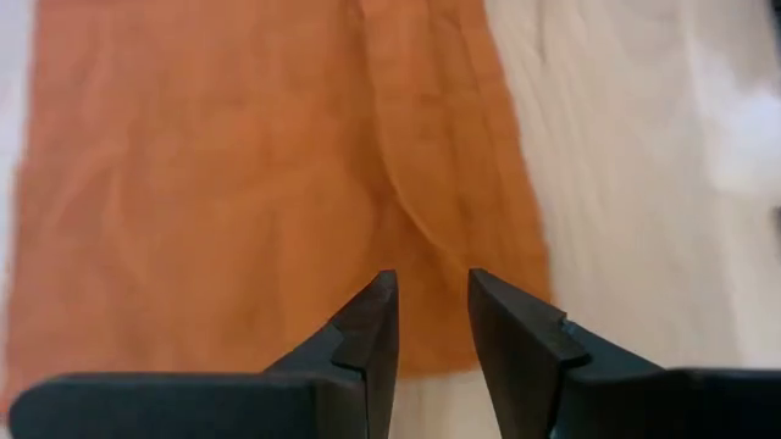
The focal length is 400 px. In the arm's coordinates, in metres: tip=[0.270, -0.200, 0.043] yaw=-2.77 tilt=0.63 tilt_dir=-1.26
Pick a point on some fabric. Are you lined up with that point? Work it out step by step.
Fabric: pixel (256, 171)
Where the gripper would land if lowered straight down: (413, 306)
Offset right in the image ~ -0.069 m
Offset up in the image ~ 0.059 m
Image right, in the arm's axes = (cos(yaw), sin(yaw)) = (cos(-2.77), sin(-2.77)) = (-0.932, -0.363)
Image up, in the arm's axes = (-sin(yaw), cos(yaw)) = (0.363, -0.932)
Move = offset right * image right + offset up * image up = -0.069 * (-0.932, -0.363) + 0.059 * (0.363, -0.932) = (0.086, -0.030) m
Goal = tip + move = (0.270, -0.200) + (0.086, -0.030) = (0.356, -0.230) m
Distance to move = sqrt(0.086**2 + (-0.030)**2) = 0.091 m
Lined up (within 0.02 m)? 0.091 >= 0.02, so no
